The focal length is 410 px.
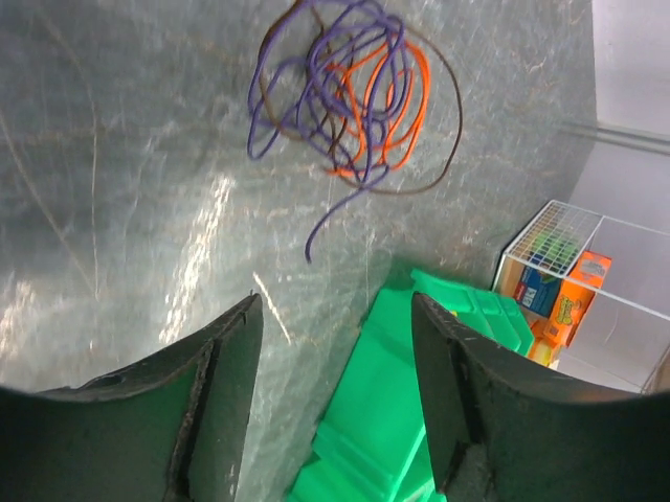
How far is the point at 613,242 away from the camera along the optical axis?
792mm

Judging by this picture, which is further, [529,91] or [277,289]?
[529,91]

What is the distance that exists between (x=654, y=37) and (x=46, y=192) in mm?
680

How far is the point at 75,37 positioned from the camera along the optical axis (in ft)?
0.384

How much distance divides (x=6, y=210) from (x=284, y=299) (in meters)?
0.140

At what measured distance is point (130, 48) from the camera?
0.129 meters

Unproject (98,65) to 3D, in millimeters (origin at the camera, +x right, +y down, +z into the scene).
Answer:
(-74, -57, 124)

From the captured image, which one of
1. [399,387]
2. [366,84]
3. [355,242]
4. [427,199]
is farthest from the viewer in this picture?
[427,199]

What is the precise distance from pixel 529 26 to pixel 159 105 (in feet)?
1.109

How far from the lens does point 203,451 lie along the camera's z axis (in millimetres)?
88

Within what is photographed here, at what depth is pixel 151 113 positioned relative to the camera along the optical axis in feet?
0.463

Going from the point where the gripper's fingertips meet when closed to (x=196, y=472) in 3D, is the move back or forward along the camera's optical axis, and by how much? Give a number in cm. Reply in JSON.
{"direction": "back", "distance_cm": 6.6}

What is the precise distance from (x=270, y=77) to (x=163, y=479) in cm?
15.3

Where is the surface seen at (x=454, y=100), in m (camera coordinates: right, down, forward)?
(0.083, -0.111, 0.301)

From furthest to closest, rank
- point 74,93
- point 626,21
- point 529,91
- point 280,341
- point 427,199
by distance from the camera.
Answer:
point 626,21 > point 529,91 > point 427,199 > point 280,341 > point 74,93

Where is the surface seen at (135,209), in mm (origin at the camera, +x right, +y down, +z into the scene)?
(-76, -16, 150)

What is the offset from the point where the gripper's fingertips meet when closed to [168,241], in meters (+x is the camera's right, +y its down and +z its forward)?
(-0.068, -0.024, 0.016)

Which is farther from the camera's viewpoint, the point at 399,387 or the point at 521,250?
the point at 521,250

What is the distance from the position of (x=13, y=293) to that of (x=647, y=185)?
0.956 metres

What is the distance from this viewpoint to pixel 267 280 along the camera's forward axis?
0.220m

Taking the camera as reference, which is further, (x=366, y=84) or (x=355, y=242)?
(x=355, y=242)

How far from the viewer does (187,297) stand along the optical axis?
184mm

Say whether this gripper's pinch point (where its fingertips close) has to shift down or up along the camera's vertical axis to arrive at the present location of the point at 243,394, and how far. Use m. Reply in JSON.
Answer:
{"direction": "down", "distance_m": 0.023}

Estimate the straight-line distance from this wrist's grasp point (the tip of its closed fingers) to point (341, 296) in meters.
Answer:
0.136

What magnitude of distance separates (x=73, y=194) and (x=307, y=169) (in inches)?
4.23

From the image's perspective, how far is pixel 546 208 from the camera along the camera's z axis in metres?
0.655

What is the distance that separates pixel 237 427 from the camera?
11.5 cm
